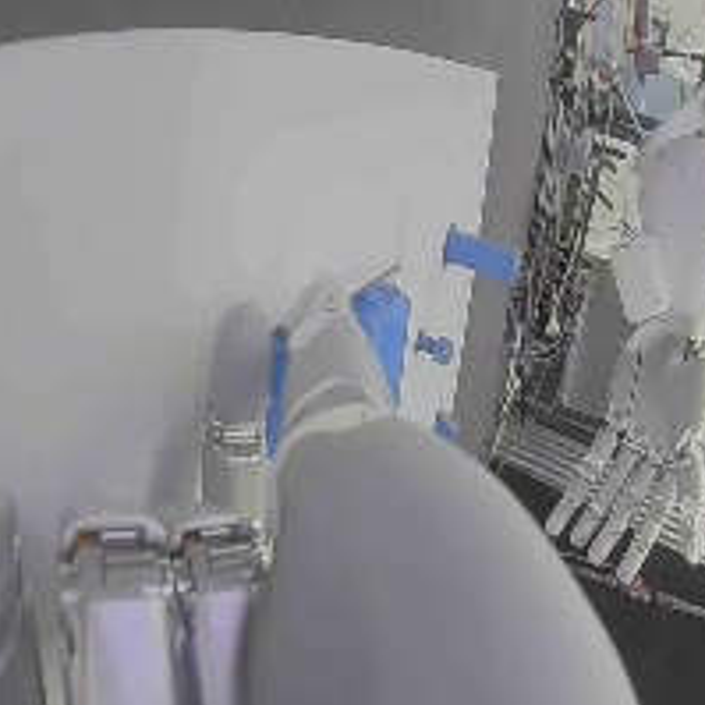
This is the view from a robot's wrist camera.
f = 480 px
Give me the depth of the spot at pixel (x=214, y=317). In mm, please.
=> 137 millimeters
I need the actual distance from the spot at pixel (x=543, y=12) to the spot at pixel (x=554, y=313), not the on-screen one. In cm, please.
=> 47.1 centimeters
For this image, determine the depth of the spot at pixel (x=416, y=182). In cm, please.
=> 24.5 centimeters
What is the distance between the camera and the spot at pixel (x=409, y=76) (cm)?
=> 21.7 centimeters
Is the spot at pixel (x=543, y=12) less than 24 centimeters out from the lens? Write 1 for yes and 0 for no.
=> 0
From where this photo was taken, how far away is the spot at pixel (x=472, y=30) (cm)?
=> 28.4 centimeters
